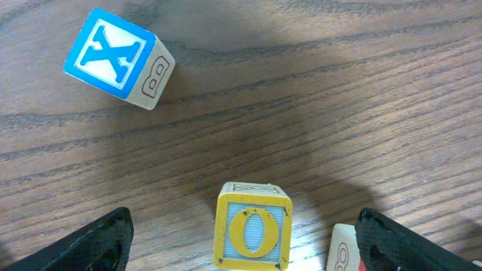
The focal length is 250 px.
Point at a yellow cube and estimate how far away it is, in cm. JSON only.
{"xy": [254, 205], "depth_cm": 9.9}
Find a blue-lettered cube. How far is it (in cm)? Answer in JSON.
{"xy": [119, 57], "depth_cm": 10.1}
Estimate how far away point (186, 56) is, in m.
0.134
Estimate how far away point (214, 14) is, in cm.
13.5
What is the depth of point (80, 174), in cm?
13.0
